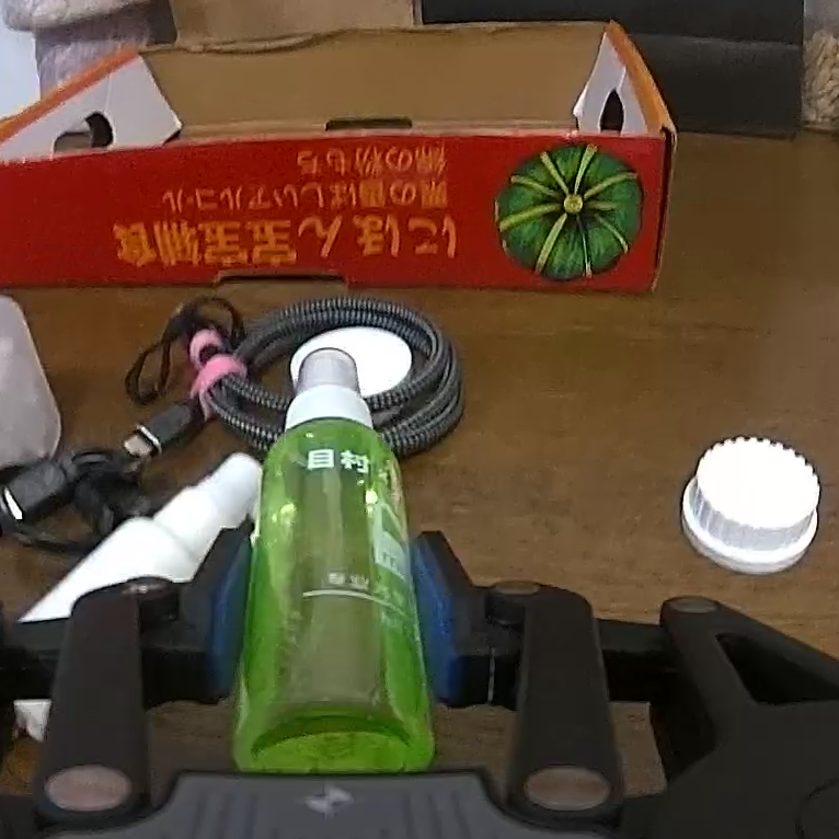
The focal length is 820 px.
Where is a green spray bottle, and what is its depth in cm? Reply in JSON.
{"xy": [336, 553], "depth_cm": 12.1}
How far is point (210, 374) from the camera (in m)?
0.275
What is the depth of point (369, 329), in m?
0.291
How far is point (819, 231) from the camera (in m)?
0.358
